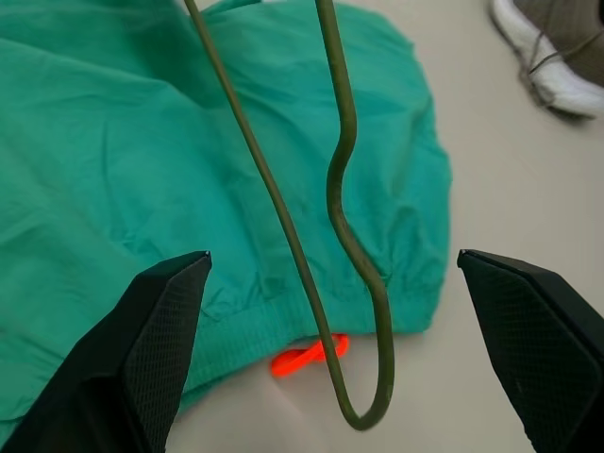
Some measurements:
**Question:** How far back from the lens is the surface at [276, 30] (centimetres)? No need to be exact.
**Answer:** It's 31 cm away.

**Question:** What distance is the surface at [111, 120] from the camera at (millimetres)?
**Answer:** The camera is 206 mm from the surface at [111, 120].

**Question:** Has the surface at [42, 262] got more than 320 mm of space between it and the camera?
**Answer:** No.

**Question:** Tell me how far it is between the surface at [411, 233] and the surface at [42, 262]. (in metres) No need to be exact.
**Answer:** I'd say 0.20 m.

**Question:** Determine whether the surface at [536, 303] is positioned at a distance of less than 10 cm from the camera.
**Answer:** Yes.

